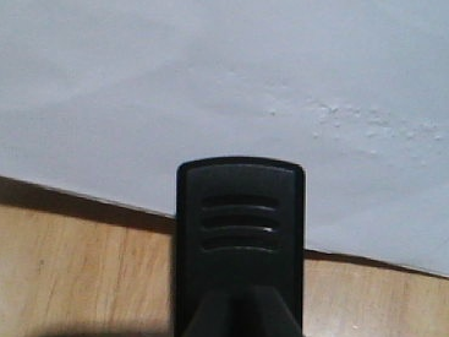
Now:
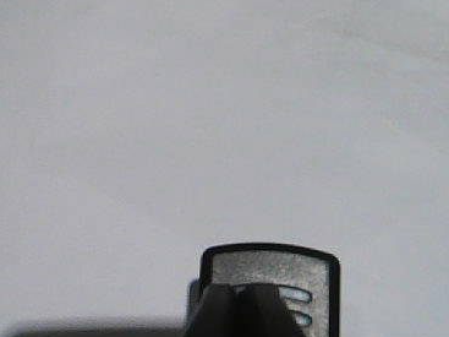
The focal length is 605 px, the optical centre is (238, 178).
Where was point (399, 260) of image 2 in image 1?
[358, 184]
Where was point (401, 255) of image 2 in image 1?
[360, 180]
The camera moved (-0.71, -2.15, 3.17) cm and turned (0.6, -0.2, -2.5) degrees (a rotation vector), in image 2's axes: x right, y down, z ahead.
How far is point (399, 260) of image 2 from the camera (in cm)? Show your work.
Same point in image 1: (358, 184)
Lens distortion: small
With the camera's turn undone = (358, 184) rotated by (-0.6, 0.2, 2.5) degrees = (360, 196)
Parallax in y = 196 - 260 = -64 px
Pixels from centre = 196 - 178 = 18 px
Depth = (focal length × move down - pixels from centre × move ahead) / parallax = (605 × (-2.15) - 18 × 3.17) / (-64) = (-1300.75 - 57.06) / (-64) = -1357.81 / (-64) = 21.2 cm
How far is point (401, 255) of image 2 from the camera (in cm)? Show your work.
Same point in image 1: (360, 180)
Lens distortion: small
With the camera's turn undone = (360, 180) rotated by (-0.6, 0.2, 2.5) degrees = (362, 192)
Parallax in y = 192 - 255 = -63 px
Pixels from centre = 192 - 178 = 14 px
Depth = (focal length × move down - pixels from centre × move ahead) / parallax = (605 × (-2.15) - 14 × 3.17) / (-63) = (-1300.75 - 44.38) / (-63) = -1345.13 / (-63) = 21.4 cm
